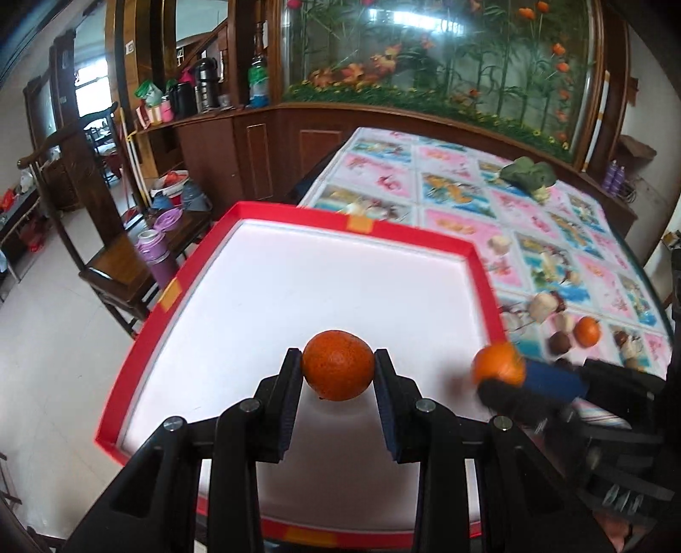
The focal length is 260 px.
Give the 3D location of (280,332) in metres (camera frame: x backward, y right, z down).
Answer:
(-0.189, -0.042, 0.033)

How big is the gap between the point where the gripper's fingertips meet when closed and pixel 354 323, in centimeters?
7.2

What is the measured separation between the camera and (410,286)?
0.23 metres

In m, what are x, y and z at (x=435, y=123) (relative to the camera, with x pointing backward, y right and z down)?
(-1.049, 0.480, -0.809)

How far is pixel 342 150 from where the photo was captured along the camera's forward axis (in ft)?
1.54

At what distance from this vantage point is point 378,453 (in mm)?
136

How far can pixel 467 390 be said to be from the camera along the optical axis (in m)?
0.17

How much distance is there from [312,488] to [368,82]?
4.846 feet

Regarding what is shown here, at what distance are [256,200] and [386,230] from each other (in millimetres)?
1436

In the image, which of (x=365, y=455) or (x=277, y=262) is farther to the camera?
(x=277, y=262)

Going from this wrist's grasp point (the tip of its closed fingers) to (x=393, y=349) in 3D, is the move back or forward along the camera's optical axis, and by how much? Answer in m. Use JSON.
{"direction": "forward", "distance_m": 0.057}

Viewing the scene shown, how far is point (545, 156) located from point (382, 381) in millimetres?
1596

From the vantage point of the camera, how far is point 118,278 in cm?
58.3

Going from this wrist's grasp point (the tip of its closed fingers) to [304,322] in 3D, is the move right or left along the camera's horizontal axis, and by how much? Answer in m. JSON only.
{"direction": "left", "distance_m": 0.025}

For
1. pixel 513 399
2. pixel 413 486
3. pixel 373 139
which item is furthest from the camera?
pixel 373 139

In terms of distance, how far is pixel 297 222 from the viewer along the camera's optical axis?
0.889ft

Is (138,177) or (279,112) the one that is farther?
(138,177)

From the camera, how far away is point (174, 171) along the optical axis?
1459 mm

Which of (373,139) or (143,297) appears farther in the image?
(143,297)

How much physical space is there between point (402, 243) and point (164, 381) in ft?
0.83

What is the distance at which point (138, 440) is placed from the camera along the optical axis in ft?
0.38

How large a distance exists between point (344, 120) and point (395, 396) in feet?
4.53

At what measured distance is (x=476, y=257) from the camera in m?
0.24

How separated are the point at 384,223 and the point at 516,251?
0.20 meters

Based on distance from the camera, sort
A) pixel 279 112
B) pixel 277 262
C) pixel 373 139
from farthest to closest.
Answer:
pixel 279 112, pixel 373 139, pixel 277 262

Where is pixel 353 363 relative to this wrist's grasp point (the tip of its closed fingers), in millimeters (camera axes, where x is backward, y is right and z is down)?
(22, 7, -3)

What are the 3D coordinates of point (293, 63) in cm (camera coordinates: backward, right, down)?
(-101.2, -23.7, -120.5)
